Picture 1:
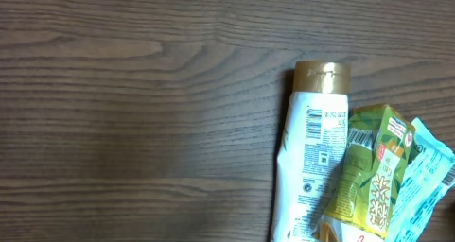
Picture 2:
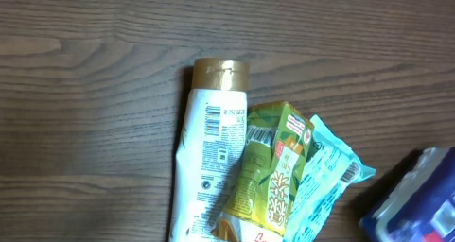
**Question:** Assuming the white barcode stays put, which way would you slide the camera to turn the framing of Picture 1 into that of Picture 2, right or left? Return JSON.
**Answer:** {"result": "right"}

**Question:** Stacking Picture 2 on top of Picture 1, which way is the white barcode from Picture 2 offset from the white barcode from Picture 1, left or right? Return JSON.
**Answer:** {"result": "left"}

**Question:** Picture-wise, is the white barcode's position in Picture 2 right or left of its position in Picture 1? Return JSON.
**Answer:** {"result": "left"}

